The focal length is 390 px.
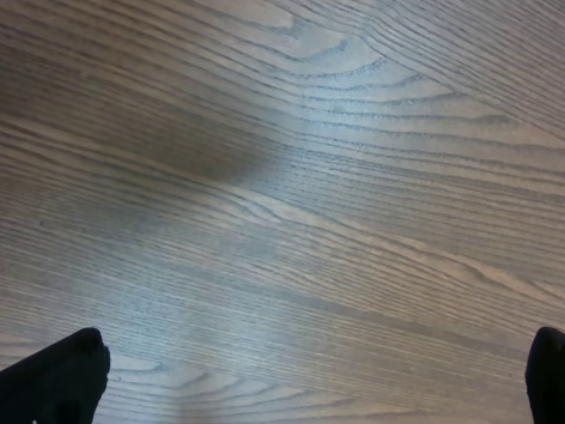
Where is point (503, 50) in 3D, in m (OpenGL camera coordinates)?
(0.165, 0.120, -0.281)

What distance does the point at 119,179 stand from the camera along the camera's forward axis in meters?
0.27

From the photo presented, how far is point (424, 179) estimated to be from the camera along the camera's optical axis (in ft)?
1.00

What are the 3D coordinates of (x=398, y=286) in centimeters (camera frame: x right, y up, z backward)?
(10.0, -6.5, -33.2)

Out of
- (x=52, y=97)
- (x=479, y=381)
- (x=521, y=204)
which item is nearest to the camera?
(x=52, y=97)

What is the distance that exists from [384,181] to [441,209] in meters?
0.06

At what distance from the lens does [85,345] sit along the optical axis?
0.277 feet

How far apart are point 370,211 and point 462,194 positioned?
0.08 meters

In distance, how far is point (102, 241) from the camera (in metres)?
0.28

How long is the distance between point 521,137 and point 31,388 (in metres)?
0.35

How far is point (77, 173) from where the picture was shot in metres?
0.27

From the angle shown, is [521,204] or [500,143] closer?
[500,143]

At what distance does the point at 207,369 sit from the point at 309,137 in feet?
0.69

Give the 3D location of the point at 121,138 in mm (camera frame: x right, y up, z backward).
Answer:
(-108, 49, -265)

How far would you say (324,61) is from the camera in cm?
26.7

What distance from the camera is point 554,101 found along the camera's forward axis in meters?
0.30

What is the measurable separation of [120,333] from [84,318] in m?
0.03

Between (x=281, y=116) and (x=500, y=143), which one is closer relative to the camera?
(x=281, y=116)

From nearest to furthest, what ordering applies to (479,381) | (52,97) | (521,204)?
(52,97) < (521,204) < (479,381)

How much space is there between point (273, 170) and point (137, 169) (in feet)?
0.31

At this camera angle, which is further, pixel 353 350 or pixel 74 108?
pixel 353 350

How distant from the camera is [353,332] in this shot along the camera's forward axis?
0.34 m

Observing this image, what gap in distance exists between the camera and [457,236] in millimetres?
326
